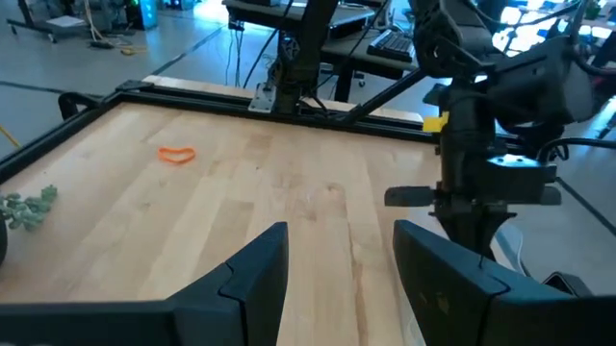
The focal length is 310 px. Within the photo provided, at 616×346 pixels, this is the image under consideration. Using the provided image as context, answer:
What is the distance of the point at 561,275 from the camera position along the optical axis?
1.184 ft

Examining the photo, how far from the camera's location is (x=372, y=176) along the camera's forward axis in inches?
22.32

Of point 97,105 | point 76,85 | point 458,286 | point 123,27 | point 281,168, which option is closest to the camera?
point 458,286

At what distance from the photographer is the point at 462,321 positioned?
2.63 inches

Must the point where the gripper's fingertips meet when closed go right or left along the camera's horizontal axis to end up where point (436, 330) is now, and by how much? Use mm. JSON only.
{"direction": "right", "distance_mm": 22}

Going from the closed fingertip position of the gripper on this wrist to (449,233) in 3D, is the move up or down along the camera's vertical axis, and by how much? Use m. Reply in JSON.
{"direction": "down", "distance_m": 0.044}

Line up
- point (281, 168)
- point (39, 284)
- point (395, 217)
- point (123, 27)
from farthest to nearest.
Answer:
point (123, 27), point (281, 168), point (395, 217), point (39, 284)

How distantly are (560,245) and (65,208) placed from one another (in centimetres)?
221.7

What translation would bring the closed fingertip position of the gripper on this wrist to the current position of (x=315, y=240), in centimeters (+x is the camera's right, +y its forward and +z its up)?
(-0.4, 30.8, -6.7)

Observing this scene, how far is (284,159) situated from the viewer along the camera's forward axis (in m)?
0.57

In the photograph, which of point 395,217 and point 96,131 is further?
point 96,131

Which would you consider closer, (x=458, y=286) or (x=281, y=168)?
(x=458, y=286)

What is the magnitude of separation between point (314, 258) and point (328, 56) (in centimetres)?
86.2

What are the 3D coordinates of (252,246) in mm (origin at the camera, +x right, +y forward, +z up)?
(-16, 85, -19)

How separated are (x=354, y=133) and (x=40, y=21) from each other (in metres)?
4.35

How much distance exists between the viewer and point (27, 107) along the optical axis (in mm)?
2197

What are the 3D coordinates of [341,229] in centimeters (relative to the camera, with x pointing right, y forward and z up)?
(4.3, 44.3, -7.5)

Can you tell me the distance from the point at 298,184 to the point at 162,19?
548.7 centimetres

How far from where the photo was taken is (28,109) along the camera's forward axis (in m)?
2.17

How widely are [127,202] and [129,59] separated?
3.50m

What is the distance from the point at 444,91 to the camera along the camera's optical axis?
0.34 metres

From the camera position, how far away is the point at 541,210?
201.0cm

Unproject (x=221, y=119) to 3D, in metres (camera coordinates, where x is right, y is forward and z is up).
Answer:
(-0.189, 0.664, 0.120)

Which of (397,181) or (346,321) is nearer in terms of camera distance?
(346,321)

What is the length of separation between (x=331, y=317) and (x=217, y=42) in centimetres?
451.0

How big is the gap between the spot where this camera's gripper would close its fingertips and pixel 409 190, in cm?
22.1

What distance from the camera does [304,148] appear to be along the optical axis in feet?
2.02
